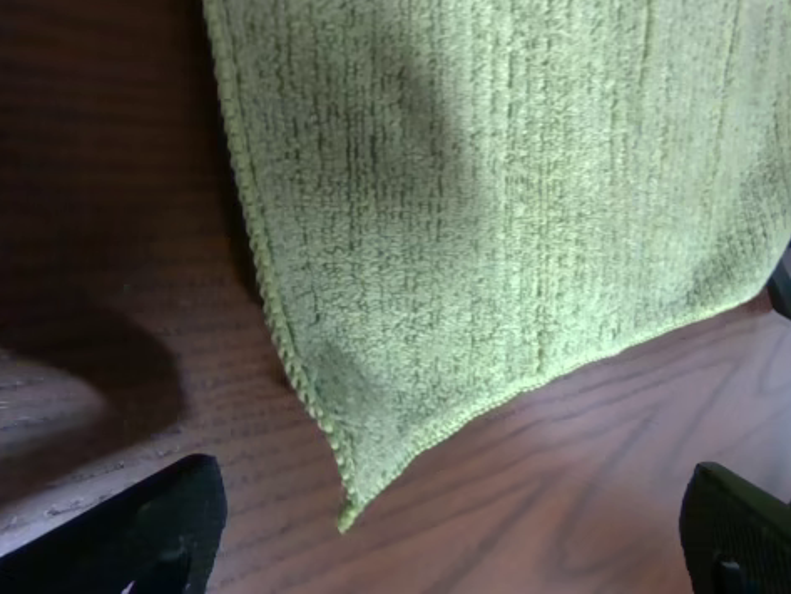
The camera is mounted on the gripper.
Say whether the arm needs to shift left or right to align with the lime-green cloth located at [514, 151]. right
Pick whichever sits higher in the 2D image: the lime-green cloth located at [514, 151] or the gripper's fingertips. the lime-green cloth located at [514, 151]
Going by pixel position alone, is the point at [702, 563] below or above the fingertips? below
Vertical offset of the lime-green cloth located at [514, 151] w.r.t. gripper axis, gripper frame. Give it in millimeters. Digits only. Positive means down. -41
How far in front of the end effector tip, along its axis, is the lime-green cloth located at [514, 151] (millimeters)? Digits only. 83
